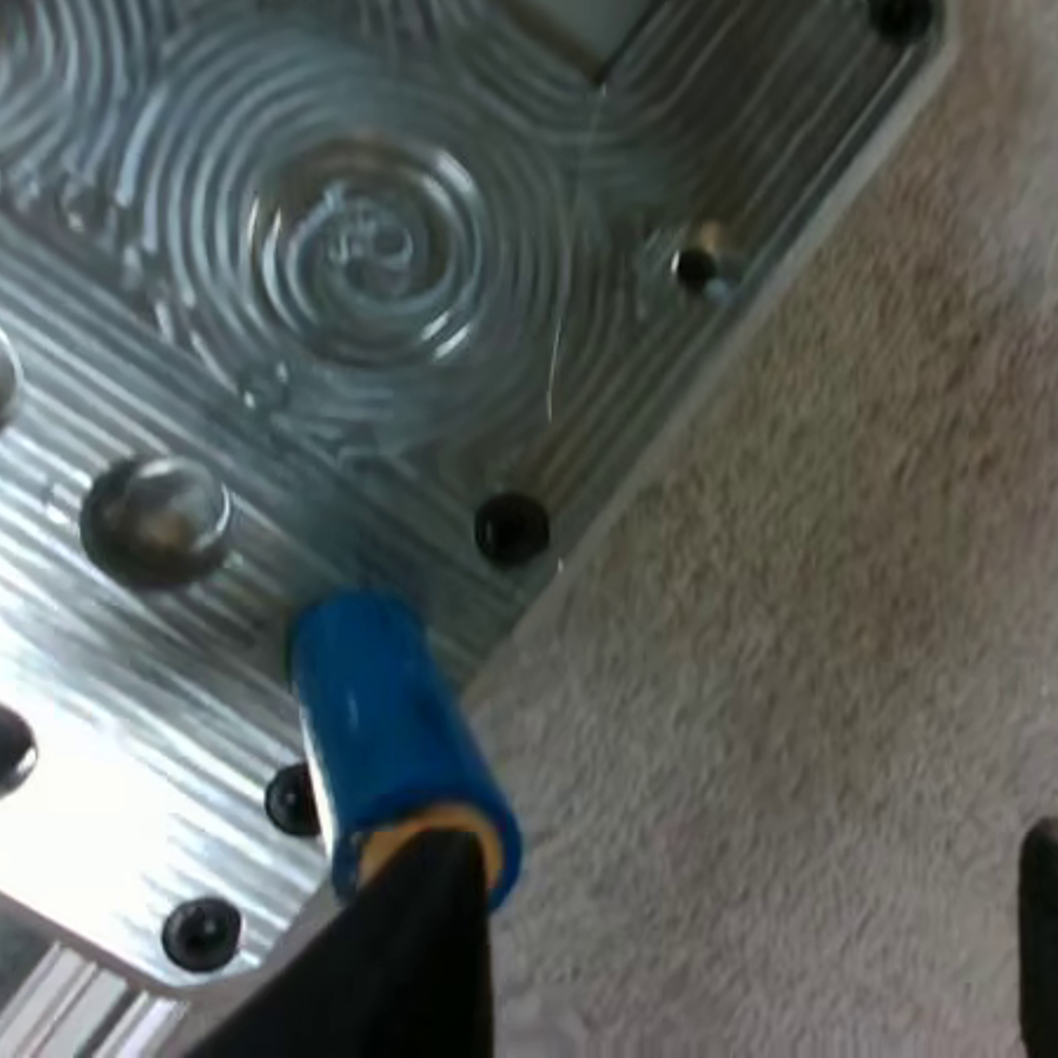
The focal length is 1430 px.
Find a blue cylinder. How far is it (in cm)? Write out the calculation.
Pixel: (392, 750)
Edge pixels: (312, 771), (472, 739)
Apparent size = √((472 − 312)² + (771 − 739)²) = 163 px
True size ≈ 1.8 cm
Distance = focal length × true size / apparent size = 1430 × 1.8 / 163 = 15.8 cm
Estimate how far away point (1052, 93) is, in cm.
27.9
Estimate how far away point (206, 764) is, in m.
0.189
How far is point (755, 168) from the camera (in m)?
0.205
